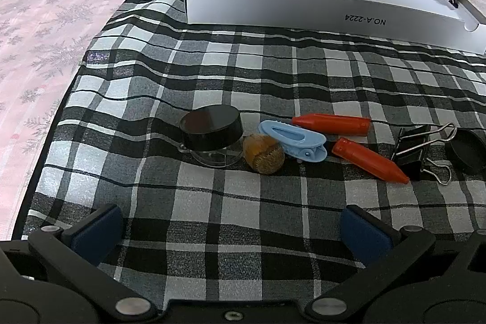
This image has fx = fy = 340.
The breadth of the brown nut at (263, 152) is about 21 mm.
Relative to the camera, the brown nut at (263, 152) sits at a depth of 166 mm.
